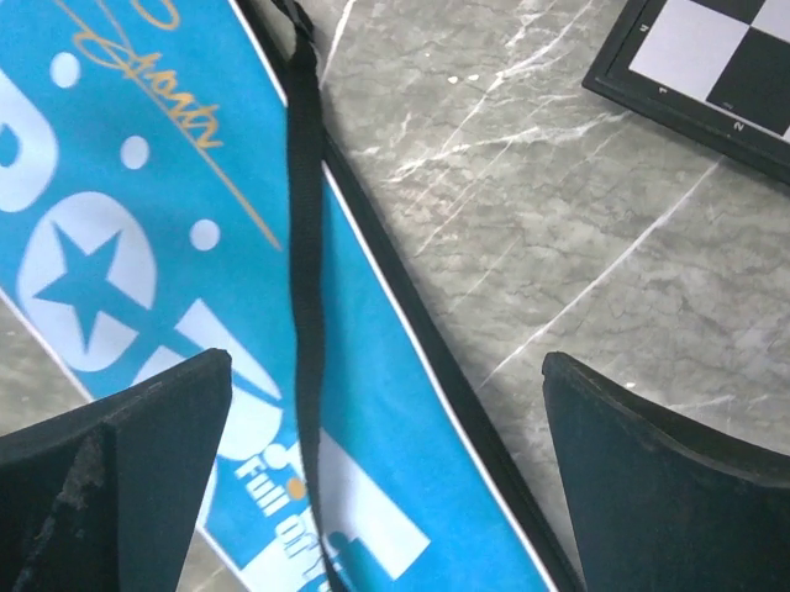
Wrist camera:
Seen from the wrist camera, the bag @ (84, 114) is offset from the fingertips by 17.2cm to the left.
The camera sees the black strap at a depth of 27.5cm.
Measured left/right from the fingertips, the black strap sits 4.6cm to the left.
